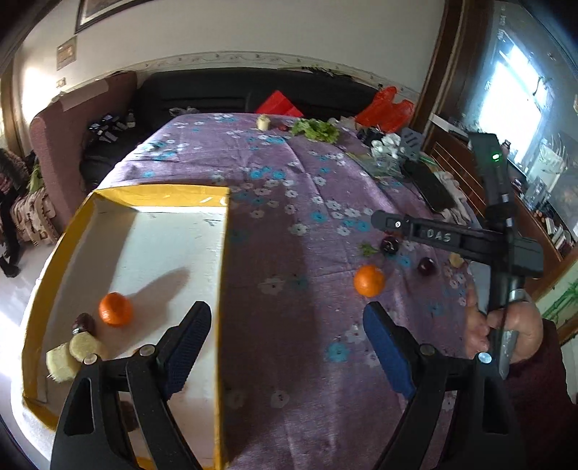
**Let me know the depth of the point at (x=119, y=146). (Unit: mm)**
approx. 885 mm

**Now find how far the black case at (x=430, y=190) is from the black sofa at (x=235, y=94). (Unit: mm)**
approx. 1312 mm

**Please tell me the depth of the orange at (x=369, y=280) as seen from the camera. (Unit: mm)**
approx. 234 mm

